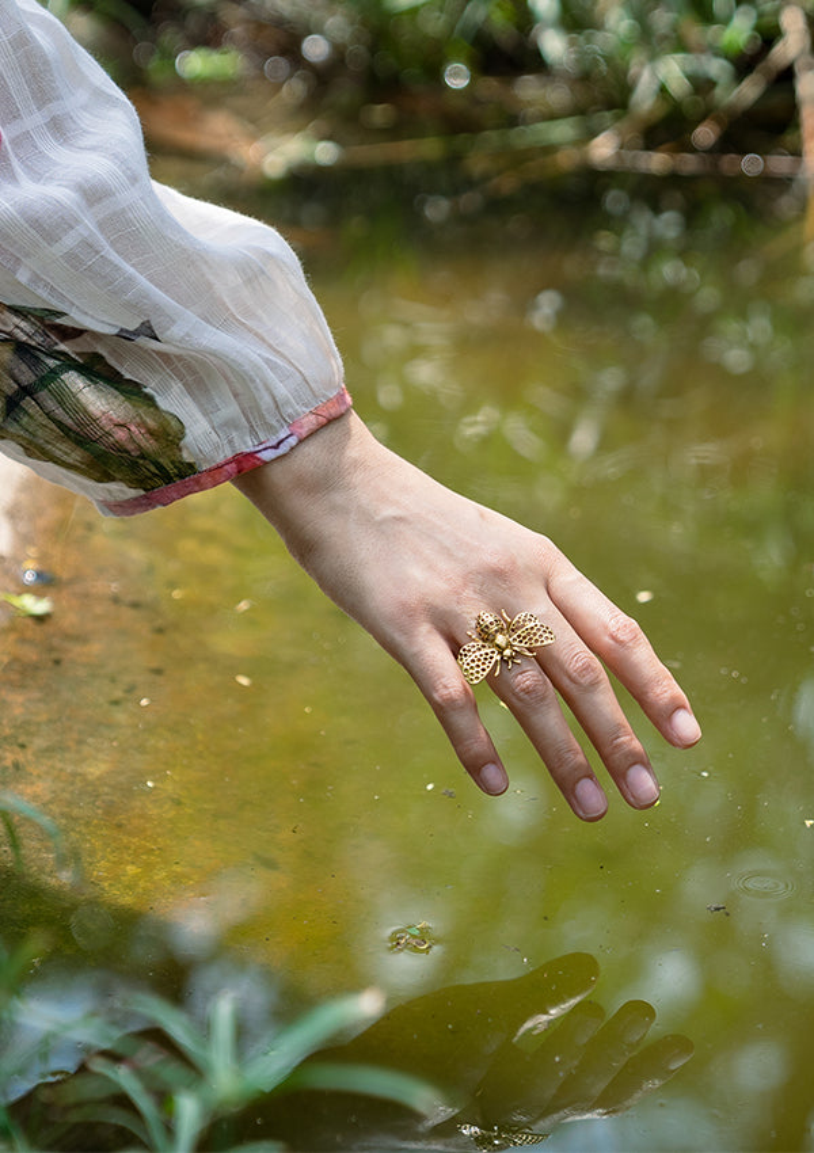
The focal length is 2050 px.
Where along the depth axis is the pink trim on sleeve, counting from the camera, in inches?
=> 30.6 inches
How long is the pink trim on sleeve in reality, in inches?
=> 3.9 inches
The brass bug ring located at (501, 643): how long, in inches?
=> 1.4 inches
Give an estimate of the distance between the pink trim on sleeve located at (232, 461) and the brass bug ring located at (501, 643). Give it in inches.
=> 4.9 inches
